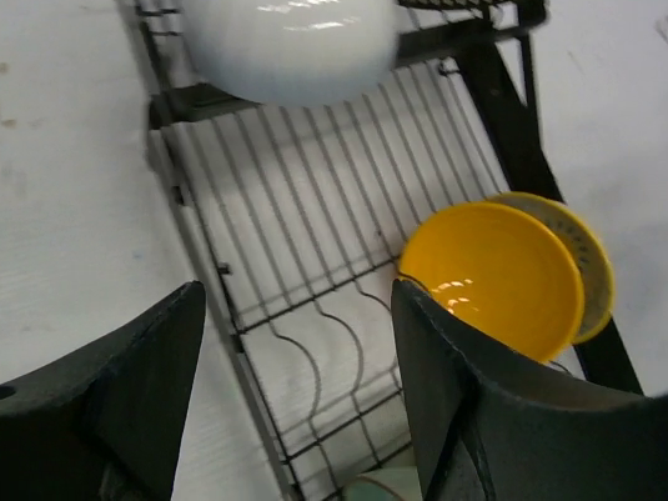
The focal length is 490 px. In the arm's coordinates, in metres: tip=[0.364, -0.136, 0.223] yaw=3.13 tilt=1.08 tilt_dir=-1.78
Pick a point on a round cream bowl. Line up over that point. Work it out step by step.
Round cream bowl: pixel (289, 0)
Spot straight below the gripper: (209, 296)
Offset right in the image: about 0.008 m
Offset up in the image: about 0.128 m
Image right, in the arm's axes = (cos(yaw), sin(yaw)) = (cos(3.13), sin(3.13)) = (-1.000, 0.012)
Image up, in the arm's axes = (-sin(yaw), cos(yaw)) = (-0.012, -1.000)
Move = offset right * image right + offset up * image up = 0.008 * (-1.000, 0.012) + 0.128 * (-0.012, -1.000) = (-0.010, -0.128) m
Target = tip + move = (0.364, -0.136) + (-0.010, -0.128) = (0.354, -0.264) m
Length of the move = sqrt((-0.010)^2 + (-0.128)^2) = 0.128 m
Lined up before the move (within 0.02 m)? 0.128 >= 0.02, so no
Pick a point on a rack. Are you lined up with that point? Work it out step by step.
Rack: pixel (297, 206)
Spot straight below the gripper: (209, 296)
Offset right in the image: about 0.063 m
Offset up in the image: about 0.068 m
Image right, in the arm's axes = (cos(yaw), sin(yaw)) = (cos(3.13), sin(3.13)) = (-1.000, 0.012)
Image up, in the arm's axes = (-sin(yaw), cos(yaw)) = (-0.012, -1.000)
Move = offset right * image right + offset up * image up = 0.063 * (-1.000, 0.012) + 0.068 * (-0.012, -1.000) = (-0.064, -0.067) m
Target = tip + move = (0.364, -0.136) + (-0.064, -0.067) = (0.300, -0.203) m
Length of the move = sqrt((-0.064)^2 + (-0.067)^2) = 0.093 m
Lined up (within 0.02 m)? 0.093 >= 0.02, so no
